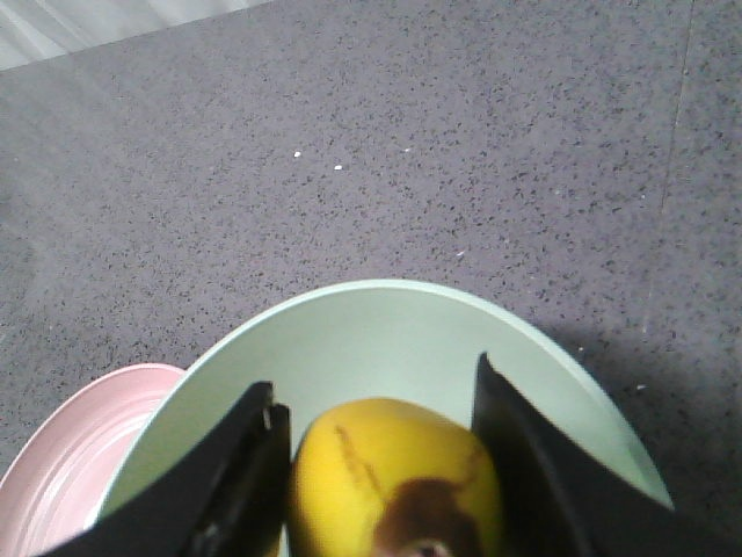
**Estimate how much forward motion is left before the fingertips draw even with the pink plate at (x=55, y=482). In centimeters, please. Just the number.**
19.2

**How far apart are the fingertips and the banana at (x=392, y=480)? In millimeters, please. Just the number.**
40

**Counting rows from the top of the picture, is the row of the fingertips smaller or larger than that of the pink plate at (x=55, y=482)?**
smaller

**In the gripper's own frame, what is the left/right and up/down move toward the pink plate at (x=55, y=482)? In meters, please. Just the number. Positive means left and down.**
(0.201, 0.183)

